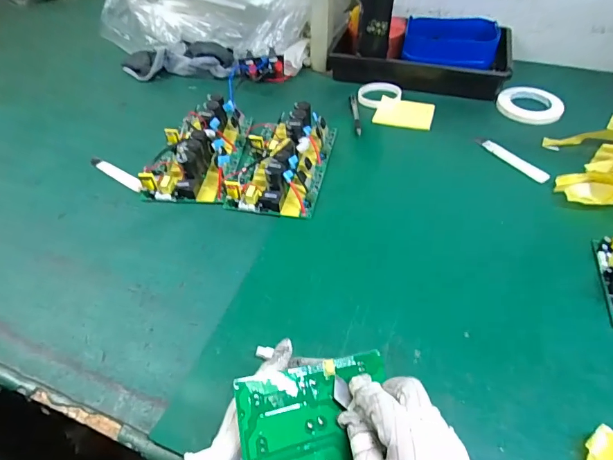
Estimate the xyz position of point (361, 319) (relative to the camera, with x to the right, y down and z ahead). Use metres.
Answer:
(0.066, 0.105, 0.464)

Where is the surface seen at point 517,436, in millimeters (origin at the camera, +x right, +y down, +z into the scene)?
(202, 198, 376)

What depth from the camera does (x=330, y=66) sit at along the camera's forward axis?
89.9 centimetres

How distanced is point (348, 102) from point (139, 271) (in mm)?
524

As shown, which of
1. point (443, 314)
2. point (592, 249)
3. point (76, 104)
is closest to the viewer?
point (443, 314)

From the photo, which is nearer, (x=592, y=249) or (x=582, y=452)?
(x=582, y=452)

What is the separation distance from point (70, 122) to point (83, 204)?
27.6 centimetres

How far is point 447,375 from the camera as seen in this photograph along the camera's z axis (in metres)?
0.417

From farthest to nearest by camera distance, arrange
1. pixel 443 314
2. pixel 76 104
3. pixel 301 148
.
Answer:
pixel 76 104, pixel 301 148, pixel 443 314

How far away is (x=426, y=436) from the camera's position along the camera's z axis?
0.275 m

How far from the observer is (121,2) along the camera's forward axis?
1.038 m

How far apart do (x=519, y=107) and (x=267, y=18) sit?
23.00 inches

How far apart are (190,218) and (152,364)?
0.726ft

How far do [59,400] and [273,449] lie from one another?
0.264 meters

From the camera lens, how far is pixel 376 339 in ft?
1.458

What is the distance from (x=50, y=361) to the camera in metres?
0.437

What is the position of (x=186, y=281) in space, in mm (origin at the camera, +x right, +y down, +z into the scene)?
(-156, 67, 510)

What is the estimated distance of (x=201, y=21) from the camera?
1001mm

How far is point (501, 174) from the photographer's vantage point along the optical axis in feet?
2.147

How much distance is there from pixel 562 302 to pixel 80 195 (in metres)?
0.717

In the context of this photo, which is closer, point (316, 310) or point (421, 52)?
point (316, 310)

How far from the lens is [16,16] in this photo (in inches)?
49.62
